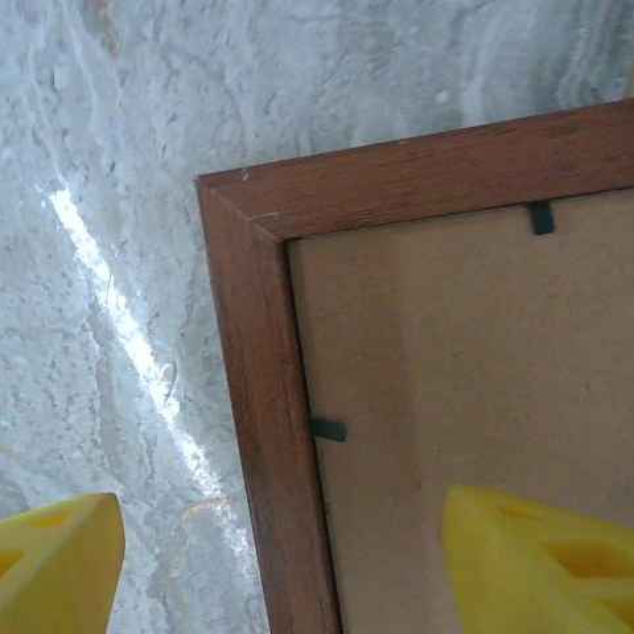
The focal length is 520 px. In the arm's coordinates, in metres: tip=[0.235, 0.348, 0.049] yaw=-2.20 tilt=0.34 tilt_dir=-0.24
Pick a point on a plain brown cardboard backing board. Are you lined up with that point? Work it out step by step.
Plain brown cardboard backing board: pixel (480, 350)
Where the gripper would land: (291, 472)
Error right in the image ≈ 0.040 m
Error up in the image ≈ 0.025 m
Image right, in the arm's axes = (cos(yaw), sin(yaw)) = (cos(-2.20), sin(-2.20)) = (-0.589, -0.808)
Image up, in the arm's axes = (-sin(yaw), cos(yaw)) = (0.808, -0.589)
Move = error right × image right + error up × image up = 0.040 × (-0.589, -0.808) + 0.025 × (0.808, -0.589) = (-0.003, -0.047) m
New position = tip + move = (0.235, 0.348) + (-0.003, -0.047) = (0.232, 0.301) m
Length of the move = √((-0.003)² + (-0.047)²) = 0.047 m
Lined up (within 0.02 m)? 0.047 ≥ 0.02, so no
